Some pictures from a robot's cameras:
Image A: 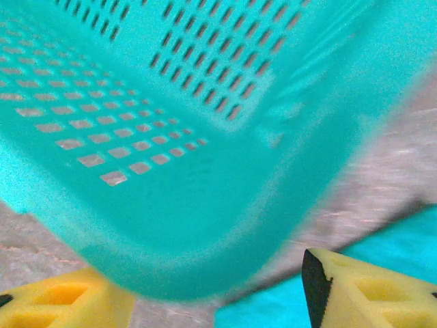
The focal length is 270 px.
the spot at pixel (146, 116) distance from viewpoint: 148 millimeters
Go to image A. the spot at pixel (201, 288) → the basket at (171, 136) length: 89 millimeters
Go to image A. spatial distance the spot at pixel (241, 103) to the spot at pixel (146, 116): 56 millimeters
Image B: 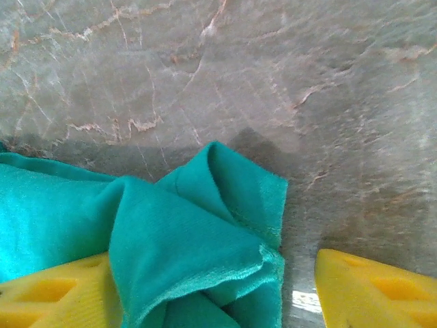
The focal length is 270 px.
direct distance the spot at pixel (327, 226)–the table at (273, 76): 52 millimeters
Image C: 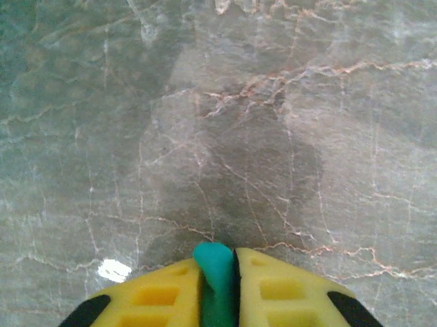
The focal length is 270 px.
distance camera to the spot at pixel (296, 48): 83 millimeters
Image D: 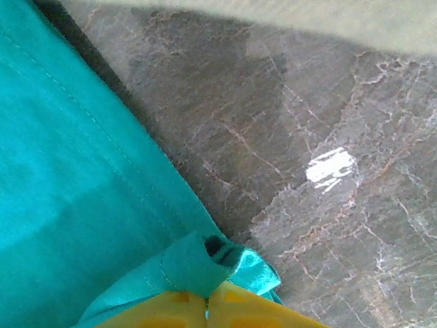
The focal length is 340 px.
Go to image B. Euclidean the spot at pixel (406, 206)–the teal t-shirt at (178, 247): 67 millimeters
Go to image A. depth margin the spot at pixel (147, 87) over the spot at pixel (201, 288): 110 millimeters
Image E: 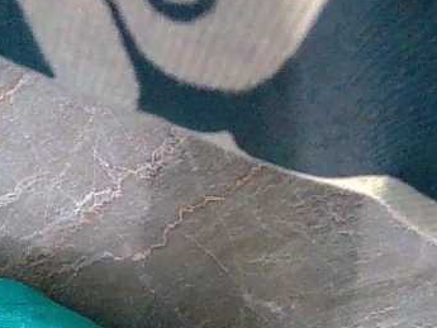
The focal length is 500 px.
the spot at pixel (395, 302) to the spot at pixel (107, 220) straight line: 71 millimeters
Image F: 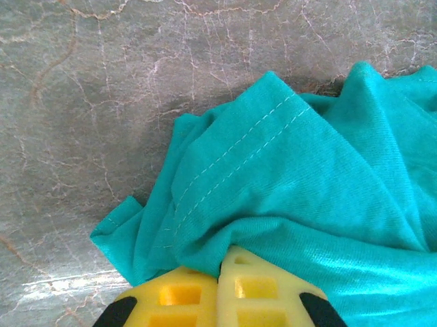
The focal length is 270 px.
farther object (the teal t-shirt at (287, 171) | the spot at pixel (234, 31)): The spot at pixel (234, 31)
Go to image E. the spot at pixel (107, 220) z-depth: 117 millimeters
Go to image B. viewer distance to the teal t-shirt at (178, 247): 66 millimeters
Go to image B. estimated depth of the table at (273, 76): 83 millimeters
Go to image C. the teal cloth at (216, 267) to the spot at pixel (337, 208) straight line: 45 millimeters
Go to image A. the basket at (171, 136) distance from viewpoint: 140 millimeters
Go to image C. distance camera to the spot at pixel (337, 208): 89 millimeters
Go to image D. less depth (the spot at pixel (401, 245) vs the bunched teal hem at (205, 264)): The bunched teal hem at (205, 264)
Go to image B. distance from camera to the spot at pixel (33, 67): 118 millimeters
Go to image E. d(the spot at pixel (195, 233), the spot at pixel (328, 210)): 31 millimeters
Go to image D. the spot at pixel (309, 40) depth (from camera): 97 millimeters
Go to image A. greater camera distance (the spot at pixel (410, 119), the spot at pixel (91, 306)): The spot at pixel (410, 119)
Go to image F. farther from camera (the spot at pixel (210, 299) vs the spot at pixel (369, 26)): The spot at pixel (369, 26)
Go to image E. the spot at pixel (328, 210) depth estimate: 113 millimeters
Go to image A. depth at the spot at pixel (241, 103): 162 millimeters
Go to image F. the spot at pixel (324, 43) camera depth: 145 millimeters
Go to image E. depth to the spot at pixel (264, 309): 118 millimeters
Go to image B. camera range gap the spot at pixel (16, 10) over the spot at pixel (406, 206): 36 millimeters
